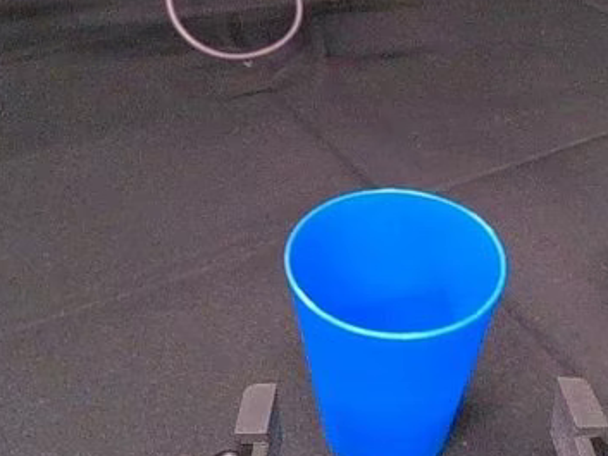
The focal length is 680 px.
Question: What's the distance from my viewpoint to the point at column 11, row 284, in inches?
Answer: 12.3 inches

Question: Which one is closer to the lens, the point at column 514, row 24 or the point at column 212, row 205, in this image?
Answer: The point at column 212, row 205

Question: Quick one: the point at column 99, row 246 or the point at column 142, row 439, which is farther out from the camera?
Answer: The point at column 99, row 246

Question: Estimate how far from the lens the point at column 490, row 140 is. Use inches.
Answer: 15.4 inches

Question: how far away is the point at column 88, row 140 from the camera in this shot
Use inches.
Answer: 15.9 inches

